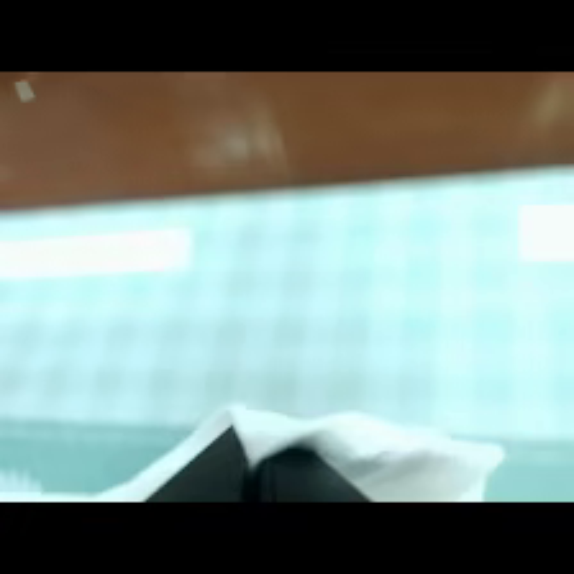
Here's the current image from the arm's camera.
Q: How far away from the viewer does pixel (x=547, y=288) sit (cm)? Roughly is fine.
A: That's 68 centimetres.
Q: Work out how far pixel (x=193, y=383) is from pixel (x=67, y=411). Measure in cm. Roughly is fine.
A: Roughly 17 centimetres.
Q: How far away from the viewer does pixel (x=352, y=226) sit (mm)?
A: It's 793 millimetres away.
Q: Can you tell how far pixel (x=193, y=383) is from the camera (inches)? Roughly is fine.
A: Pixel (x=193, y=383) sits about 29 inches away.
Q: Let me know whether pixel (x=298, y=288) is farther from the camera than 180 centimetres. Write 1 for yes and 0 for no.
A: 0
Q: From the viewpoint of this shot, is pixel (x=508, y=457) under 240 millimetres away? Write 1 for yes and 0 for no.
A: 0
